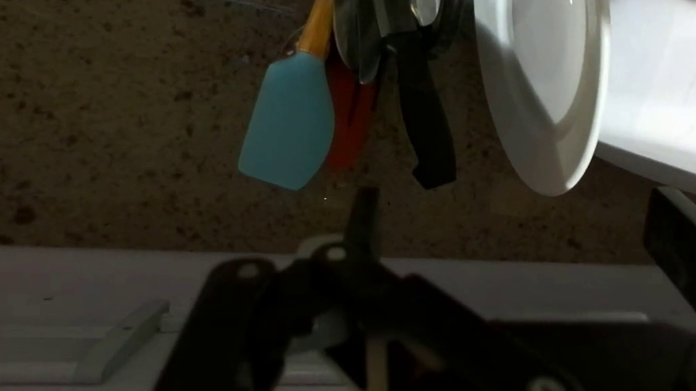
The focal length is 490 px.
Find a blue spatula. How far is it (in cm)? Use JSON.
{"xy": [291, 125], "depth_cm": 33.3}
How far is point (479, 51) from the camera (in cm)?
43.4
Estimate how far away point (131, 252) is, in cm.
43.7
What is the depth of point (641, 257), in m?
0.493
